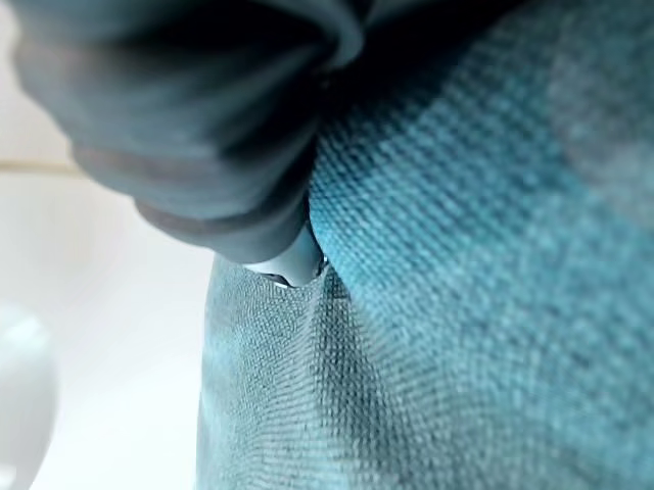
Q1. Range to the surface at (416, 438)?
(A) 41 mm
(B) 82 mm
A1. (B) 82 mm

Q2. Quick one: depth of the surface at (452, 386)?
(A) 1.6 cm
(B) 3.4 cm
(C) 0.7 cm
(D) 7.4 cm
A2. (D) 7.4 cm

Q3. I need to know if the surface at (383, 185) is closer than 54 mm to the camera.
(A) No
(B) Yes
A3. (A) No

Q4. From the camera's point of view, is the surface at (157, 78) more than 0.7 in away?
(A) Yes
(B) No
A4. (A) Yes

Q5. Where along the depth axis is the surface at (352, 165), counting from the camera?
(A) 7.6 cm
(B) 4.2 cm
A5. (A) 7.6 cm

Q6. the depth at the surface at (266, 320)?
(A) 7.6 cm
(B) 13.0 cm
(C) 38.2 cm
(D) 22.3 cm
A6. (B) 13.0 cm

